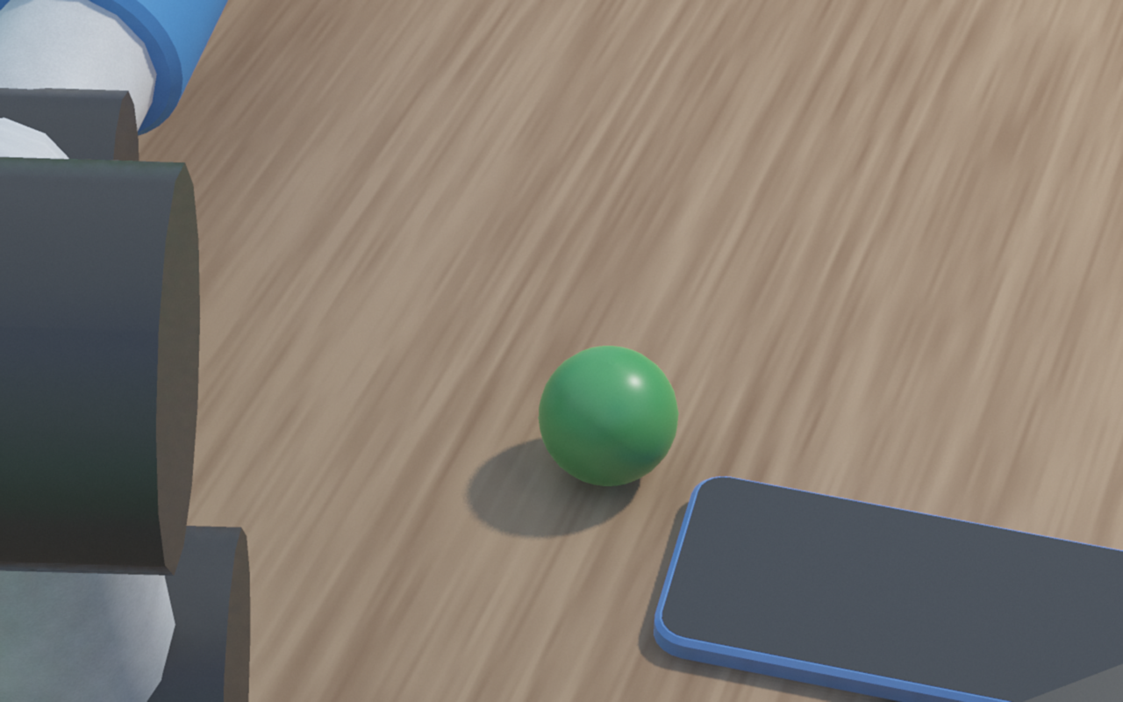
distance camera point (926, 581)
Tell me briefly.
Roughly 88.9 centimetres.
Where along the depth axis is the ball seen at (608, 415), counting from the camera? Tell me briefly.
89.9 centimetres or so.
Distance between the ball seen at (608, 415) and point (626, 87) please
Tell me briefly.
Around 22.4 centimetres, point to point.
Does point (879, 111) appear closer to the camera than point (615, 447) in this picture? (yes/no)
no
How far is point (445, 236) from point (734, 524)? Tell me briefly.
The distance is about 17.3 centimetres.
